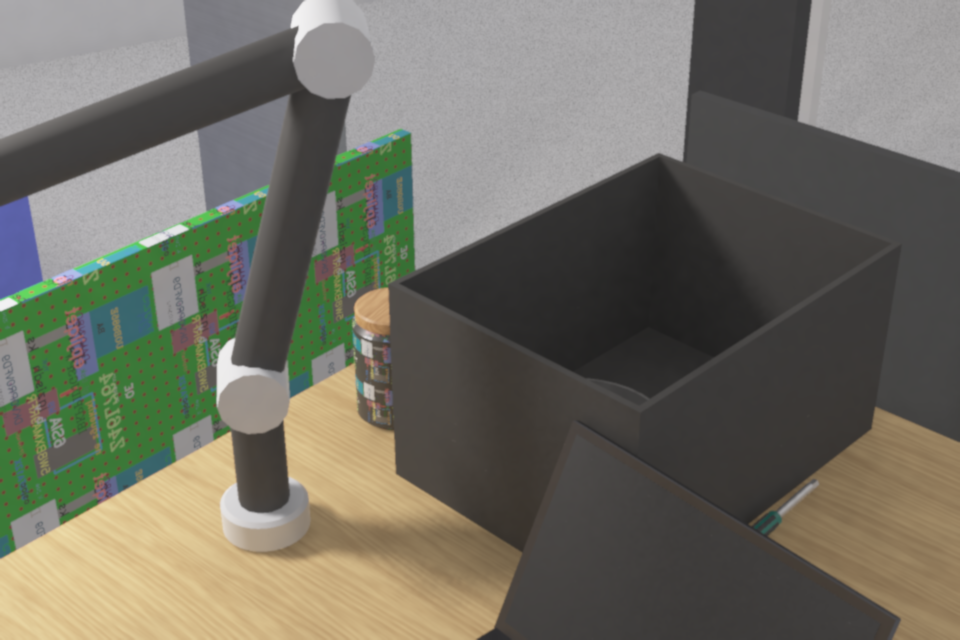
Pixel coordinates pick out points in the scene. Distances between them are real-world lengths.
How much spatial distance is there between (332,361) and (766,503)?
743 mm

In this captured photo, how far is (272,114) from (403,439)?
1637 mm

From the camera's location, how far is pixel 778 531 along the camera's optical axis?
1412 mm

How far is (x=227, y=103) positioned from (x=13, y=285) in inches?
53.56

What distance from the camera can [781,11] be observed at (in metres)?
2.83

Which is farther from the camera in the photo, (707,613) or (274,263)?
(274,263)

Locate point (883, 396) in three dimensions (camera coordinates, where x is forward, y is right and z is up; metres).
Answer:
(1.999, 0.542, -0.103)

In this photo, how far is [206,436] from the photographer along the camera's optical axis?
1.86 m

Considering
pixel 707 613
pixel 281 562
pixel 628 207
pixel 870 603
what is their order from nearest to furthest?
1. pixel 870 603
2. pixel 707 613
3. pixel 281 562
4. pixel 628 207

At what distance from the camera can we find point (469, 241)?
364.8 centimetres

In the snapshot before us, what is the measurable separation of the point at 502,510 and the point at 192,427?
59.2cm

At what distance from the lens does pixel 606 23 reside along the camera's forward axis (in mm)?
4961

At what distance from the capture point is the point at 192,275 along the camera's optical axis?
5.736ft

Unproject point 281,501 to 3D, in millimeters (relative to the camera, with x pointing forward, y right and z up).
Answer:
(1385, -185, -169)

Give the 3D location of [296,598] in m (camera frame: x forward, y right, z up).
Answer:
(1.334, -0.165, -0.250)

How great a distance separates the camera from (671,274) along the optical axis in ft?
5.47

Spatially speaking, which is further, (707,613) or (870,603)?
(707,613)

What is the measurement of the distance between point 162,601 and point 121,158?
0.42 meters

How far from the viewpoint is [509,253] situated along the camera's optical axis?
148.2 centimetres

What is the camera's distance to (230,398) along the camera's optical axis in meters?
1.30

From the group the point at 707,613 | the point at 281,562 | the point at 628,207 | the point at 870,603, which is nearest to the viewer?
the point at 870,603

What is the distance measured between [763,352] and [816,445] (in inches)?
7.85

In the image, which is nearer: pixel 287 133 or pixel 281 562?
pixel 287 133
